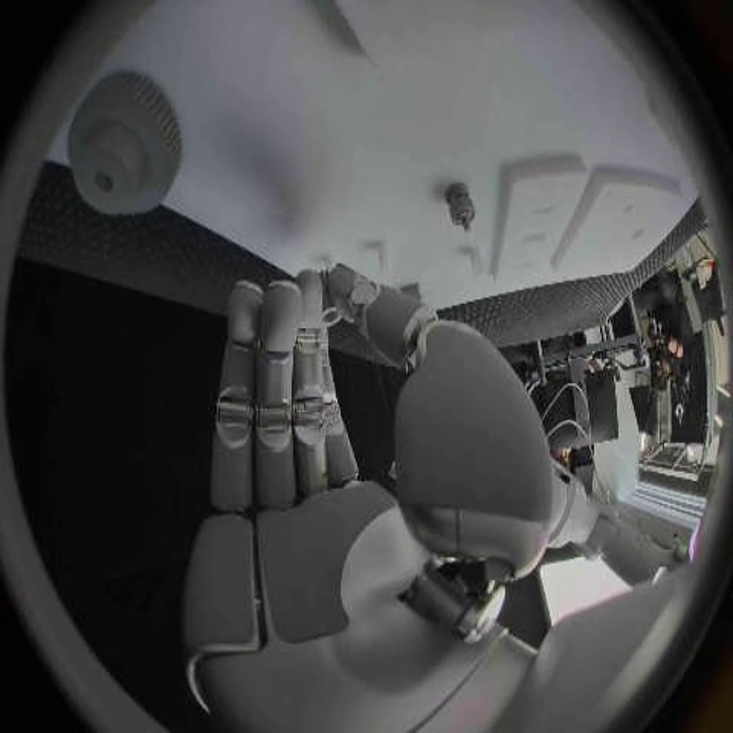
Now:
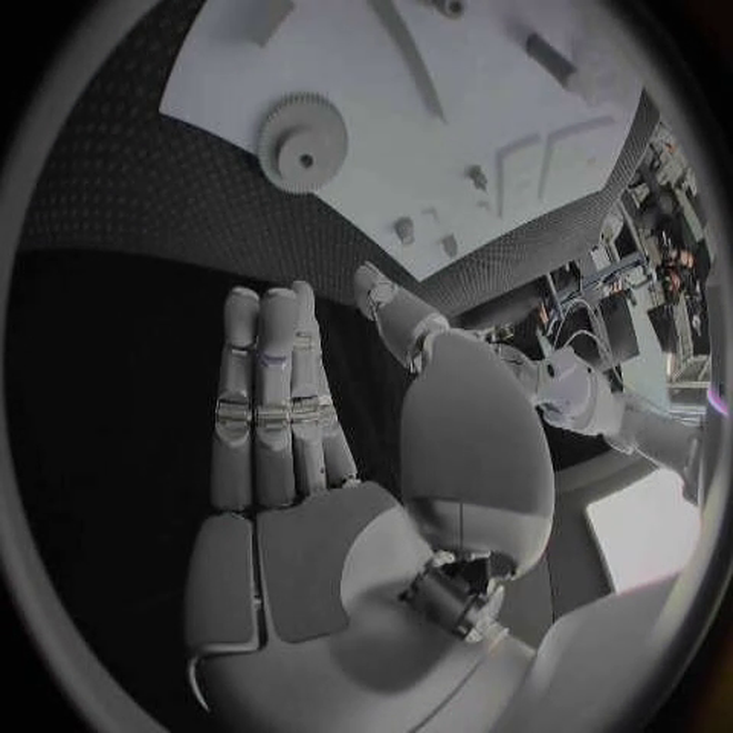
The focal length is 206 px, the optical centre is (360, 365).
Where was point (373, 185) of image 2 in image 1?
[258, 195]
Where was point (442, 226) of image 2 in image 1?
[396, 271]
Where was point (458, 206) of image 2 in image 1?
[425, 247]
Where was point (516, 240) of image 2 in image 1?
[509, 305]
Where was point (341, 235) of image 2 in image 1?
[238, 264]
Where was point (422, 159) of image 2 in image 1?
[341, 150]
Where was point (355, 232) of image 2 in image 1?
[257, 262]
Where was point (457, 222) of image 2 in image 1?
[423, 268]
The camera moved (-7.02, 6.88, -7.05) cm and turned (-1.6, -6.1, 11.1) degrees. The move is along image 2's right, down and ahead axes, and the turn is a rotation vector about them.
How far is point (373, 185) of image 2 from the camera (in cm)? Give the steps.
Same point in image 1: (258, 195)
Lens distortion: too large to triangulate
Depth by eye ≈ 16.3 cm
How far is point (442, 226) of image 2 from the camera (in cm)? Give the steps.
Same point in image 1: (396, 271)
Lens distortion: too large to triangulate
Depth by eye ≈ 23.6 cm
